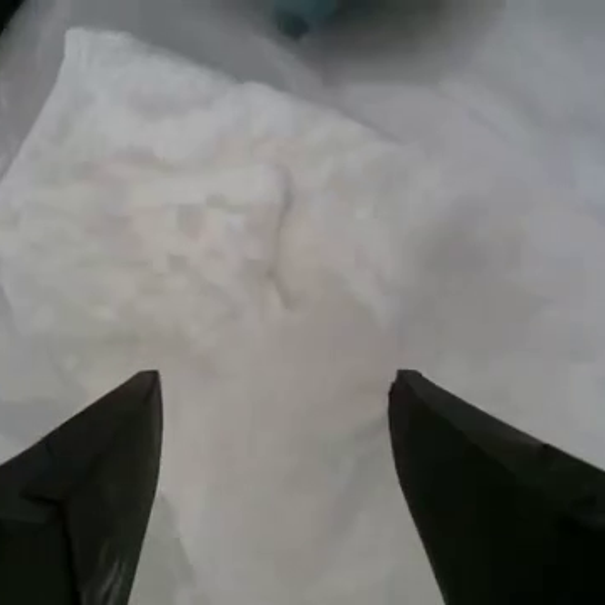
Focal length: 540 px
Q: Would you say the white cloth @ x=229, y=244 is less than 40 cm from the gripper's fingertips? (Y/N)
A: Y
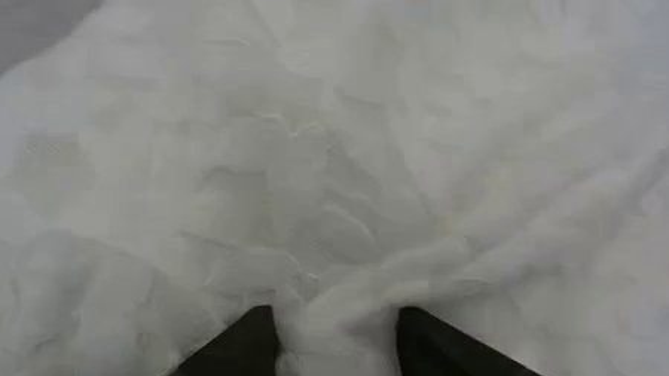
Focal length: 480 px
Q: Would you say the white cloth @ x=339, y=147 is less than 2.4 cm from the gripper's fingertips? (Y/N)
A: N
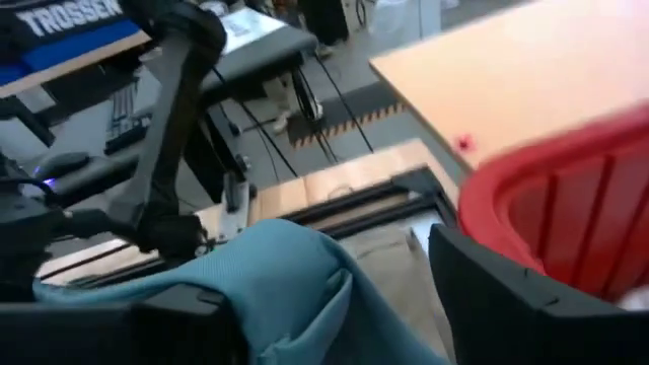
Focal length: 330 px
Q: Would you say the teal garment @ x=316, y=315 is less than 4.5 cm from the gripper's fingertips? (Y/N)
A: Y
